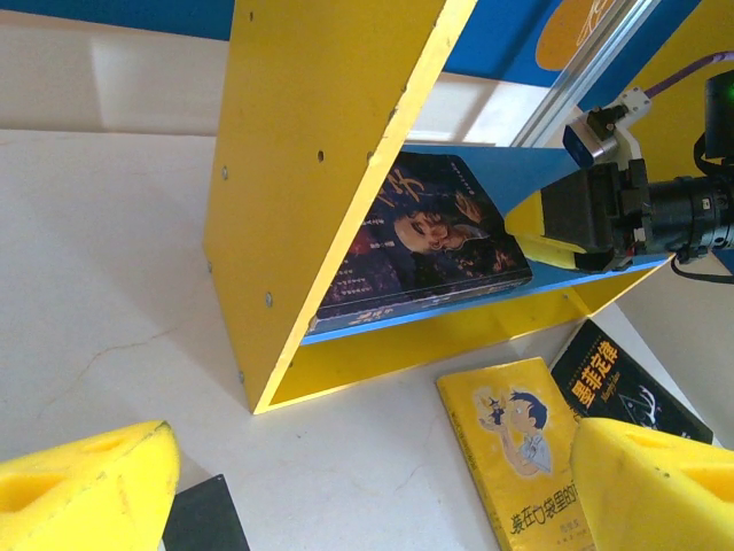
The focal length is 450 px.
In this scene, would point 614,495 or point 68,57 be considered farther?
point 68,57

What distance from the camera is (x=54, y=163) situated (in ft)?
1.59

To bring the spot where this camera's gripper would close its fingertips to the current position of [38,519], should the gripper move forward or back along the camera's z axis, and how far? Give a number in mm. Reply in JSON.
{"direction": "back", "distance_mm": 35}

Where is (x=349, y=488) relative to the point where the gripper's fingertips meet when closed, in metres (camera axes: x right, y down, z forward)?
(-0.018, 0.154, 0.304)

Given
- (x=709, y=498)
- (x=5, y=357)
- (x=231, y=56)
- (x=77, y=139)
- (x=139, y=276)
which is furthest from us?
(x=77, y=139)

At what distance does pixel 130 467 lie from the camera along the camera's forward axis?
7.8 centimetres

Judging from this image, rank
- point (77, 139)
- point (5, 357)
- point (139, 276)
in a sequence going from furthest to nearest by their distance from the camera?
point (77, 139), point (139, 276), point (5, 357)

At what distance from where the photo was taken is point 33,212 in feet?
1.46

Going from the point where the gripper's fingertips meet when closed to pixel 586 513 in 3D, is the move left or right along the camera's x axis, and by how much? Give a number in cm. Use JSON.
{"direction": "right", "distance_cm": 4.3}

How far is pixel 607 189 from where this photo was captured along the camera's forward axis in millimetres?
324

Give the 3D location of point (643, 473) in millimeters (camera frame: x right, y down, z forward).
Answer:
(44, 31, 70)

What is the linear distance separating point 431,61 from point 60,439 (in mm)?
376

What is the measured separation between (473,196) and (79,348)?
0.37 meters

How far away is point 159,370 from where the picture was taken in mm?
399

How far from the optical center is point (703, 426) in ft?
1.91

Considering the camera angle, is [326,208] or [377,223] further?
[377,223]

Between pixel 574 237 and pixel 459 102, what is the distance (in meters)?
0.49

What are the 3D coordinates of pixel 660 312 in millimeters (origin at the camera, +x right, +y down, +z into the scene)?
(470, 61, 718)

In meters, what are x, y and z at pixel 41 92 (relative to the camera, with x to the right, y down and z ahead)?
(-0.352, -0.197, 0.481)

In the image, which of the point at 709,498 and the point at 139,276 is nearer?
the point at 709,498

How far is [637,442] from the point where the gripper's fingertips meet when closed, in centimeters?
4.8

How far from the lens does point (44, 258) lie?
0.42m

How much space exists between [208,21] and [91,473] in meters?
0.54

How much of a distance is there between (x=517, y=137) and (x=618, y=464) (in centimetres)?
87.5

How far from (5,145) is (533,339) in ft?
2.14

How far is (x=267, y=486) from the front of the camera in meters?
0.38

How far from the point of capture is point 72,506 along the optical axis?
0.06 meters
